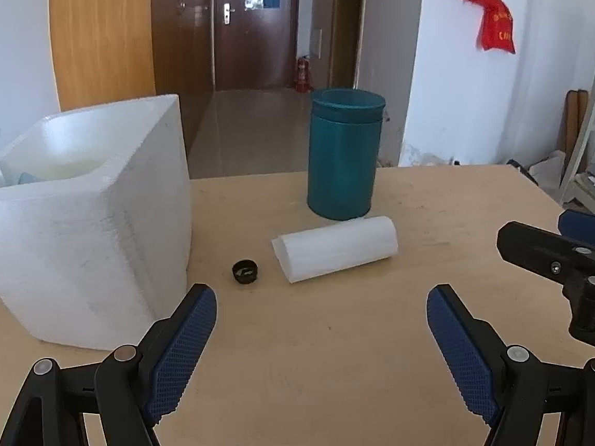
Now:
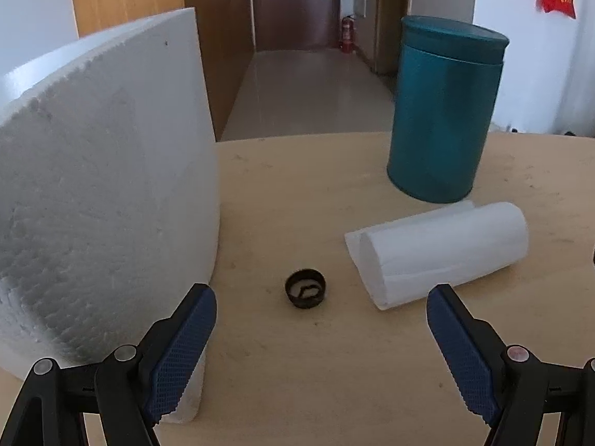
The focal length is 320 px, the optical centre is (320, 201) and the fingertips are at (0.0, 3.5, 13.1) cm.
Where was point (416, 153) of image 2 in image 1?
[323, 187]
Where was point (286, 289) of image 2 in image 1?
[232, 271]
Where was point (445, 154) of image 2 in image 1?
[343, 186]
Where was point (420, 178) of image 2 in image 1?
[328, 204]
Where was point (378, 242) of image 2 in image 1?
[288, 243]
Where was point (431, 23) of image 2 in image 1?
[332, 97]
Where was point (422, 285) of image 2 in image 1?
[317, 269]
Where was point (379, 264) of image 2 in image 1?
[288, 256]
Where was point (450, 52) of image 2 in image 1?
[343, 119]
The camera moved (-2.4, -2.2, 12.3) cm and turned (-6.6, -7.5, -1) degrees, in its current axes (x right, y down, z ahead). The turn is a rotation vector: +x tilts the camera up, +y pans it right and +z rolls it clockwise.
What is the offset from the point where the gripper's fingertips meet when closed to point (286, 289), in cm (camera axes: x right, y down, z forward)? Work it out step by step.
In image 1: (232, 271)
Lens distortion: small
With the camera's turn undone = (232, 271) rotated by (6.6, 7.5, 1) degrees = (276, 231)
Disparity in y = 231 - 289 = -58 px
Pixels from centre = 231 - 201 = 30 px
Depth = (focal length × move down - pixels from centre × move ahead) / disparity = (320 × (-2.2) - 30 × 12.3) / (-58) = (-704 - 369) / (-58) = -1073 / (-58) = 18.5 cm
Right of the camera = (x - centre x) × depth / focal length = (286 - 320) × 18.5 / 320 = -2.0 cm
Down from the camera = (y - centre y) × depth / focal length = (289 - 201) × 18.5 / 320 = 5.1 cm
Offset = (right, down, depth) - fingertips = (-2.0, 5.1, 18.5) - (0.0, 3.5, 13.1) = (-2.0, 1.6, 5.4) cm
Is that point where the fingertips would close? no
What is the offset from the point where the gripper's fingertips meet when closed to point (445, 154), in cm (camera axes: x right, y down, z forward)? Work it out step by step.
In image 1: (343, 186)
Lens distortion: too large to triangulate
Depth by eye ≈ 23.7 cm
Right of the camera ≈ 9.9 cm
Down from the camera ≈ -3.7 cm
Offset = (right, down, depth) - fingertips = (9.9, -3.7, 23.7) - (0.0, 3.5, 13.1) = (9.9, -7.2, 10.6) cm
Is that point where the fingertips would close? no
